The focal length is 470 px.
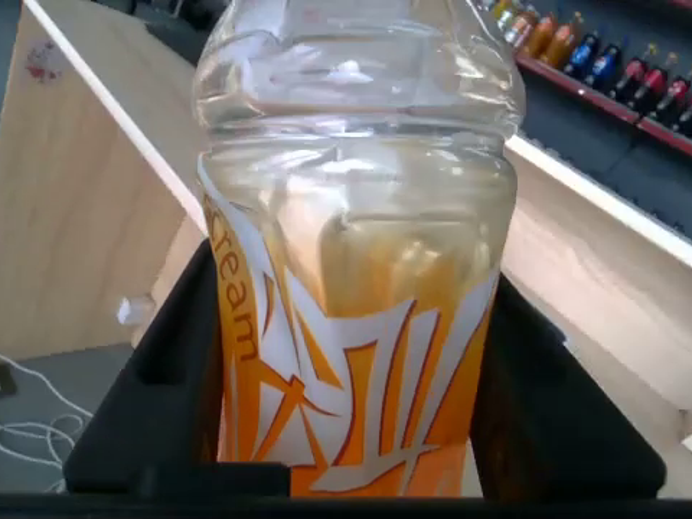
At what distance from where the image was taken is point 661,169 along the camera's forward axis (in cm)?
197.6

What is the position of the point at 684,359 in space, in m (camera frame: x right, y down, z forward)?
(0.442, 0.132, 0.667)

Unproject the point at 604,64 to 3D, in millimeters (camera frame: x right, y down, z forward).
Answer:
(983, -748, 1907)

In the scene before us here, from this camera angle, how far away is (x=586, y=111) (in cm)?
210.8

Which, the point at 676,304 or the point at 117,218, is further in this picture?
the point at 117,218

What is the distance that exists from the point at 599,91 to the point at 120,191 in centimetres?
180.5

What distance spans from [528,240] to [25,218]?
1032 millimetres

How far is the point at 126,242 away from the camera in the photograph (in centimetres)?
123.2

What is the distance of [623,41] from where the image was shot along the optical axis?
1.946m

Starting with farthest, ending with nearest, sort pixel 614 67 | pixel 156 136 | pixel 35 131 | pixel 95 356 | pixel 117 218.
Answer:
pixel 614 67 > pixel 95 356 > pixel 117 218 > pixel 35 131 > pixel 156 136

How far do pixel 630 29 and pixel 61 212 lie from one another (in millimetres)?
2108

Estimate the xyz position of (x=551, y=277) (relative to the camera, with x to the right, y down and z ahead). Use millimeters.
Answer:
(313, 28, 760)

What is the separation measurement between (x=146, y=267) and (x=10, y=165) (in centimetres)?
49.7

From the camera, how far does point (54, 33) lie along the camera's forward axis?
0.632m

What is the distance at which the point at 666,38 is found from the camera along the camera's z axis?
1848 mm

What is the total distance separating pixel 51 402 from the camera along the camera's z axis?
1.234 m

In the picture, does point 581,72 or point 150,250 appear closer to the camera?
point 150,250

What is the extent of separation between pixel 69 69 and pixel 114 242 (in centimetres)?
48.0

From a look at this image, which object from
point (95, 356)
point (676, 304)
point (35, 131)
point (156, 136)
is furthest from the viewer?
point (95, 356)

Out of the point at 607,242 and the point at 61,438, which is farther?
the point at 61,438

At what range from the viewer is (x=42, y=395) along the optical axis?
1.241 metres

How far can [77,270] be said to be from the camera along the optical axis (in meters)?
1.190

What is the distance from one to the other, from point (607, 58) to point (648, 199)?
578 mm
